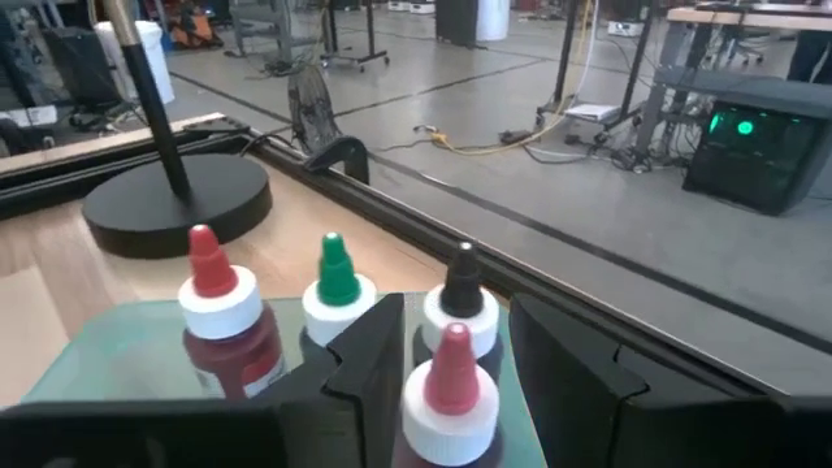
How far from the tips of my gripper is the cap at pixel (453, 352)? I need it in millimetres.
approx 13 millimetres
